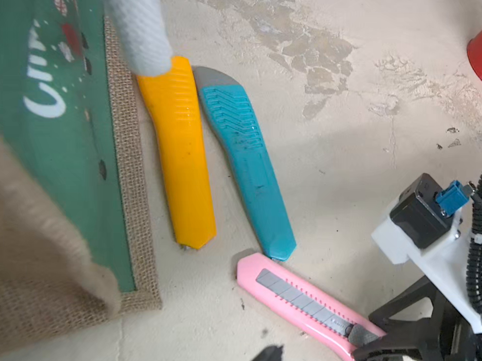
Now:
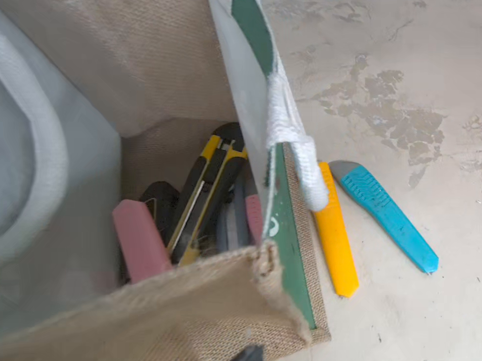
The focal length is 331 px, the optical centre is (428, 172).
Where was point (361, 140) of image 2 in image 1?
[239, 45]
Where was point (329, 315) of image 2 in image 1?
[161, 272]
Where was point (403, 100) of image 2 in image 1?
[305, 14]
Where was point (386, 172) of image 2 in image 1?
[272, 93]
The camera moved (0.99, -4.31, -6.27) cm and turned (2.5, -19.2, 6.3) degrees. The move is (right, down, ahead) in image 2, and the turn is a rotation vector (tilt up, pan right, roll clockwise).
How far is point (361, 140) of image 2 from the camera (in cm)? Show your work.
In image 1: (239, 45)
Lens distortion: small, but non-square pixels can throw off triangulation
Depth by eye ≈ 41.0 cm
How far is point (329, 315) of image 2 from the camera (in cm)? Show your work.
In image 1: (161, 272)
Lens distortion: small, but non-square pixels can throw off triangulation
Depth by eye ≈ 32.2 cm
